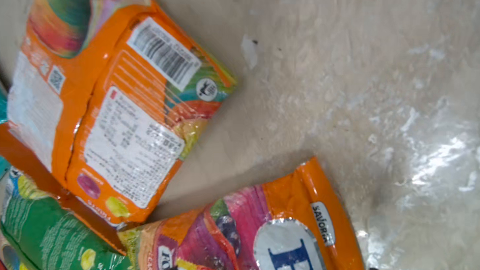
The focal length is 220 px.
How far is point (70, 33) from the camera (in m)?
0.12
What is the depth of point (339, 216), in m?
0.12
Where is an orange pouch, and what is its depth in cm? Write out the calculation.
Pixel: (119, 90)
Edge pixels: (26, 28), (189, 152)
Size in pixels = √((189 − 26)² + (152 − 28)²) = 205 px
True size ≈ 11.7 cm
Depth = focal length × true size ÷ size in pixels = 220 × 11.7 ÷ 205 = 12.6 cm
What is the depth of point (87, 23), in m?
0.12
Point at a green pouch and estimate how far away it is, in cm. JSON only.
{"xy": [65, 266], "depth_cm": 17.1}
